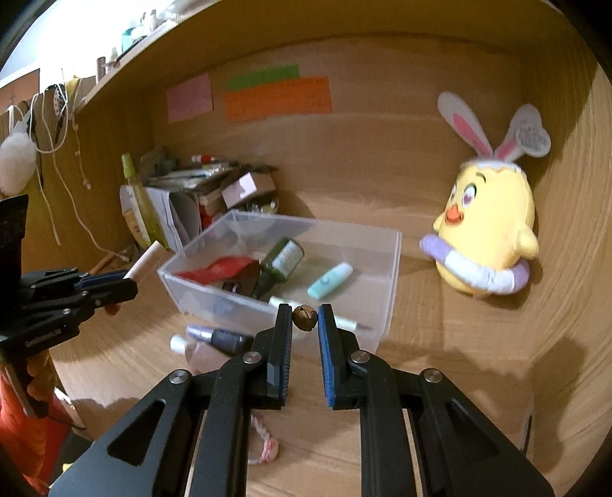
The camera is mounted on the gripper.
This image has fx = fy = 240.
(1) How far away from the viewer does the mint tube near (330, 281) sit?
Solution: About 29.9 centimetres.
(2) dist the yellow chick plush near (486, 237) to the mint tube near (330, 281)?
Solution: About 19.9 centimetres.
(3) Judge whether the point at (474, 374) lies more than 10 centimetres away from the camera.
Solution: Yes.
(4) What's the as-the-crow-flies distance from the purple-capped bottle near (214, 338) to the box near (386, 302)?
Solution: About 17.9 centimetres.
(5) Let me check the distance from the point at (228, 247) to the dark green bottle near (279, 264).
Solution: About 11.5 centimetres.
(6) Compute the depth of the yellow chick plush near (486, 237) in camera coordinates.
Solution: About 19.6 centimetres.
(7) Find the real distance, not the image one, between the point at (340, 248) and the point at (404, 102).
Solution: About 24.3 centimetres.
